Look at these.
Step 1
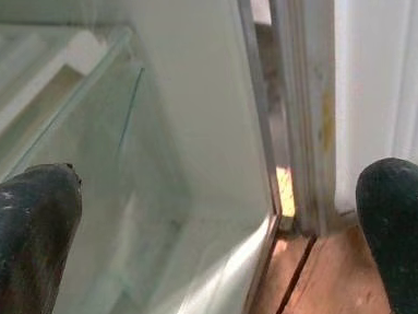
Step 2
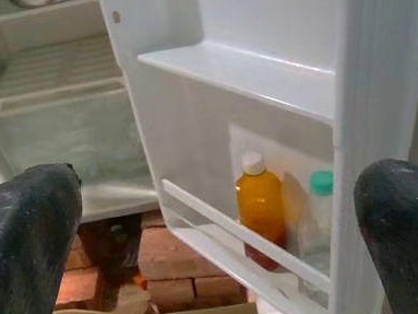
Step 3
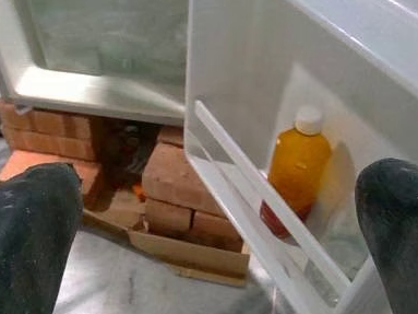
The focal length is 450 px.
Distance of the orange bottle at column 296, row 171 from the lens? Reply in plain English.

Depth: 50.3 cm.

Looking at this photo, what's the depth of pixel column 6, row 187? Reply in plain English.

The depth is 7.8 cm.

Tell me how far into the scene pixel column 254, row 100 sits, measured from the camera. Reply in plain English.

Somewhere near 58.8 cm.

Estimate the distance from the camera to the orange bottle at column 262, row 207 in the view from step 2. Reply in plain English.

The camera is 60.1 cm from the orange bottle at column 262, row 207 in the view from step 2.

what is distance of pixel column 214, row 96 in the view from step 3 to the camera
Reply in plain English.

It's about 58.5 cm away.

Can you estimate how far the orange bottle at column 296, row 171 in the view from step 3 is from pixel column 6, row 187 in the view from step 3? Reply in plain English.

Looks like 44.5 cm.

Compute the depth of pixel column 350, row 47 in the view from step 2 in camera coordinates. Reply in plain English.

I'd say 32.4 cm.

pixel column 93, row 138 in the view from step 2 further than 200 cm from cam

no

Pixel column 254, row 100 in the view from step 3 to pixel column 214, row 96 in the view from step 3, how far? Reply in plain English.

About 5.3 cm apart.

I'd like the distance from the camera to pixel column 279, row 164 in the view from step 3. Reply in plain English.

Roughly 51.6 cm.

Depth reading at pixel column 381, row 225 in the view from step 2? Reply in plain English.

Somewhere near 9.1 cm.

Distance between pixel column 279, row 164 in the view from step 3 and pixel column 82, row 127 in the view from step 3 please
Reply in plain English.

approx 50.0 cm

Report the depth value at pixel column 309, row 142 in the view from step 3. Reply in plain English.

Looks like 48.5 cm.

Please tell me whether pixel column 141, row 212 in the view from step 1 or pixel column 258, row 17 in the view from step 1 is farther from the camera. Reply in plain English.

It's pixel column 141, row 212 in the view from step 1.

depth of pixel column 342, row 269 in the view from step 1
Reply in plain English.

Around 43.5 cm.

